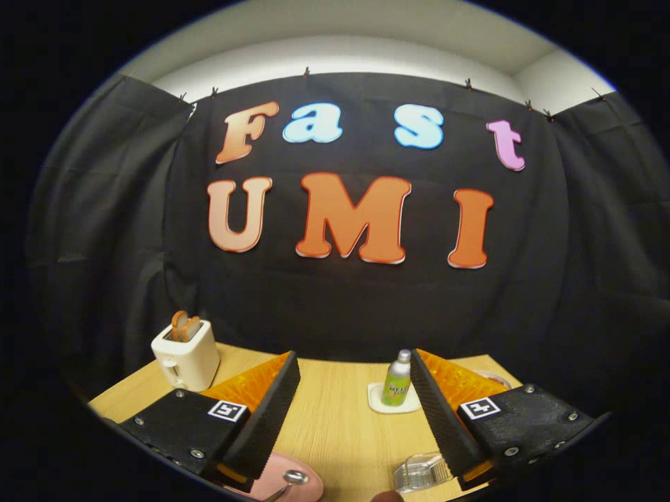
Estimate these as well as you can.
depth of the toaster at <185, 351> ... 407 millimeters.
depth of pixel <309, 350> ... 848 millimeters.
depth of the bottle at <397, 380> ... 423 millimeters.
depth of pixel <529, 198> ... 627 millimeters.
depth of pixel <488, 279> ... 702 millimeters.
depth of pixel <493, 125> ... 618 millimeters.
